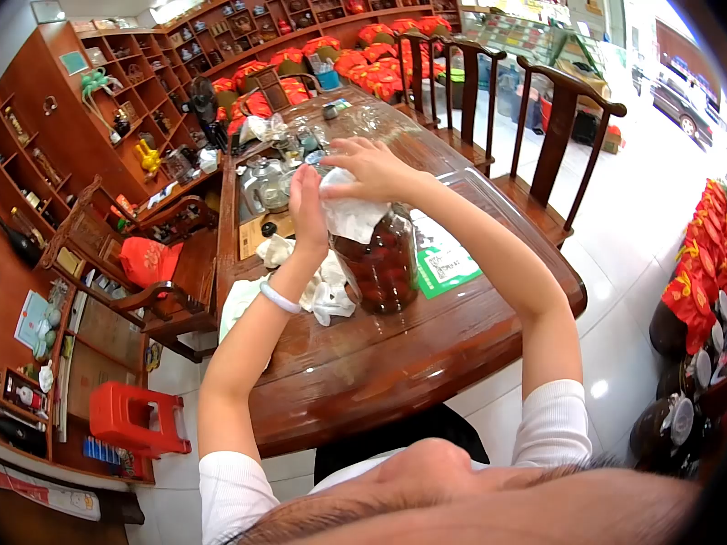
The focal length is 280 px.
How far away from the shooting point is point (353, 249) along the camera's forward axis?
447mm

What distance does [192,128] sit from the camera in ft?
8.48

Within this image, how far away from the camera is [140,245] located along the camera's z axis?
1.02 meters

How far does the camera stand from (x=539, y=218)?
0.93 meters

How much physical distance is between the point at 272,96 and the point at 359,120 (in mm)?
1156

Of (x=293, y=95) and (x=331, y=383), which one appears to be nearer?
(x=331, y=383)

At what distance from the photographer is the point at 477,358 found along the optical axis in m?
0.47

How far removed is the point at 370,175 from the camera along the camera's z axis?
1.017 ft

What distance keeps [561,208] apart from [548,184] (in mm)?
124

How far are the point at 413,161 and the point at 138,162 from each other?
5.561 ft

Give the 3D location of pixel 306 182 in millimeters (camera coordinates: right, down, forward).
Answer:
(-67, -109, 318)

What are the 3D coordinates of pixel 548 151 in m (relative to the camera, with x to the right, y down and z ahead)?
(0.683, -0.428, 0.778)

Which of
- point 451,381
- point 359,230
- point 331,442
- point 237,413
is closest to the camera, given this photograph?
point 237,413

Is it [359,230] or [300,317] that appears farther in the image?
[300,317]

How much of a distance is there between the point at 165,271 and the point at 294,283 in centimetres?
117.9

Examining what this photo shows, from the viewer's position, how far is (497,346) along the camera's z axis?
0.47 meters

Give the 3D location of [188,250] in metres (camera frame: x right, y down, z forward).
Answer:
(-0.890, -0.114, 1.218)

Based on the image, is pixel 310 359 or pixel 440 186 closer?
pixel 440 186

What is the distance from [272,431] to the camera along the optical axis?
1.488 ft

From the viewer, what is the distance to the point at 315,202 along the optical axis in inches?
12.62

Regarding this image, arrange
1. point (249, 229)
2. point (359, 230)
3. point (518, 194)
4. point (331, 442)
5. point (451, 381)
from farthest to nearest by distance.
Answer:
1. point (518, 194)
2. point (249, 229)
3. point (331, 442)
4. point (451, 381)
5. point (359, 230)

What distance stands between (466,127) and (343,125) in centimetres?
61.1

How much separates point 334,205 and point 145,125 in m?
2.27
